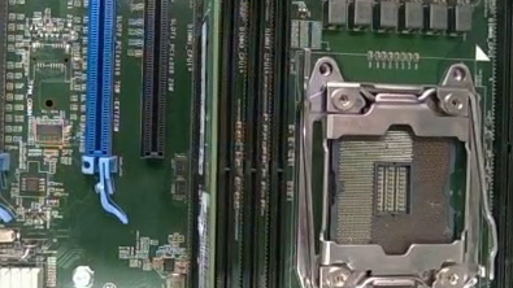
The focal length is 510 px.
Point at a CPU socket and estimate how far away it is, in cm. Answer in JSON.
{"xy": [392, 203], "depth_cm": 20.4}
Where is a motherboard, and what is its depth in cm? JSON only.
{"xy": [121, 88], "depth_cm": 19.7}
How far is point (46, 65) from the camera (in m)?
0.195
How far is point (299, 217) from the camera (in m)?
0.201
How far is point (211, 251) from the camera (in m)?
0.171
